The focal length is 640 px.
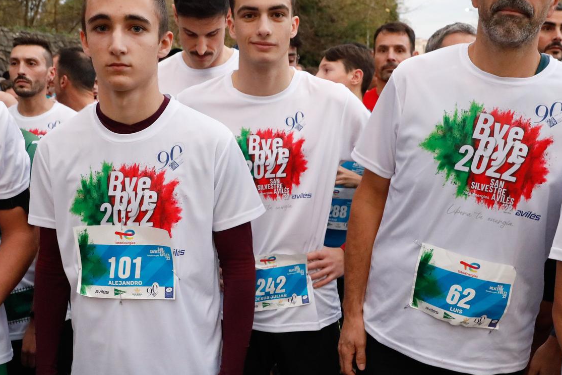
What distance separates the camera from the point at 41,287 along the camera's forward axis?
212cm

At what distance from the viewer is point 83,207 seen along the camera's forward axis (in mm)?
2008

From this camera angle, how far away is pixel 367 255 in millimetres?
2397

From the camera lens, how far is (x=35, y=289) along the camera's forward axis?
2.13 meters

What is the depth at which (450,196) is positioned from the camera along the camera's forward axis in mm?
2155

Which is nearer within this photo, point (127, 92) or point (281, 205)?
point (127, 92)

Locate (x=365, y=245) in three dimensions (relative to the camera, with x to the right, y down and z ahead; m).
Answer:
(0.32, 0.22, 2.40)

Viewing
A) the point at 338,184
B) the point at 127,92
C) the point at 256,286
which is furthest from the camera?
the point at 338,184

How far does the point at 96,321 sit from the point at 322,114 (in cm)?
123

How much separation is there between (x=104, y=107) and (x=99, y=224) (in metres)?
0.38

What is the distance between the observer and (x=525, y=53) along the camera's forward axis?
2.11 meters

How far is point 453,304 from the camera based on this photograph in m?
2.13

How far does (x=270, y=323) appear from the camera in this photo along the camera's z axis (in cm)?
248

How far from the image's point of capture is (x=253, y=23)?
2.61 metres

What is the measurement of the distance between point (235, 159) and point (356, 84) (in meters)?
2.91

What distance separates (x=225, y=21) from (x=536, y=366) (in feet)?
7.14

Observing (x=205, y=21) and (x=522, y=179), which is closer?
(x=522, y=179)

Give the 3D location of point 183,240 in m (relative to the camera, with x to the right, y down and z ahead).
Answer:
(-0.31, 0.17, 1.99)

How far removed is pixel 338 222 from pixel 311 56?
863 inches

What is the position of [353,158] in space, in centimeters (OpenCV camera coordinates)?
(27, -11, 241)

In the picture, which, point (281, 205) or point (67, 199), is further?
point (281, 205)

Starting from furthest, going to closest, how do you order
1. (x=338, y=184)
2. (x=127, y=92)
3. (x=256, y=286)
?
1. (x=338, y=184)
2. (x=256, y=286)
3. (x=127, y=92)

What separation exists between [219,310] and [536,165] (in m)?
1.16
